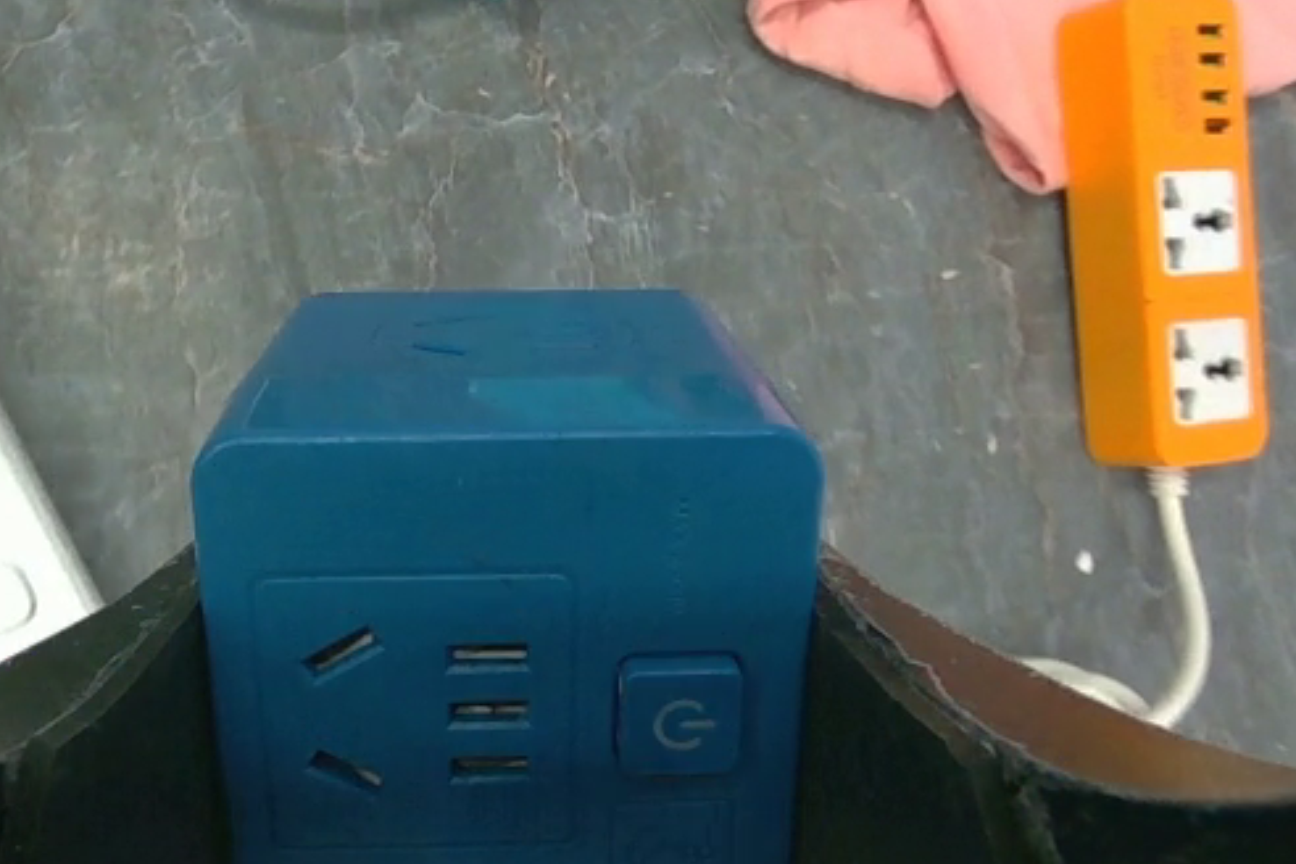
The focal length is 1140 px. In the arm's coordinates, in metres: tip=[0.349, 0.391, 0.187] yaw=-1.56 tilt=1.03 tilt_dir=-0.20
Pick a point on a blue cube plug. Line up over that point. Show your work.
Blue cube plug: pixel (512, 483)
Spot straight below the gripper: (514, 534)
Gap right in the picture ≈ -0.015 m
Gap up in the picture ≈ 0.005 m
Picture right, in the arm's axes = (cos(yaw), sin(yaw)) = (cos(-1.56), sin(-1.56)) = (0.011, -1.000)
Picture up, in the arm's axes = (-sin(yaw), cos(yaw)) = (1.000, 0.011)
Move = gap right * picture right + gap up * picture up = -0.015 * (0.011, -1.000) + 0.005 * (1.000, 0.011) = (0.005, 0.015) m
Target = tip + move = (0.349, 0.391) + (0.005, 0.015) = (0.354, 0.406) m
Distance to move = sqrt(0.005^2 + 0.015^2) = 0.016 m
Already lined up (within 0.02 m)? 0.016 < 0.02, so yes
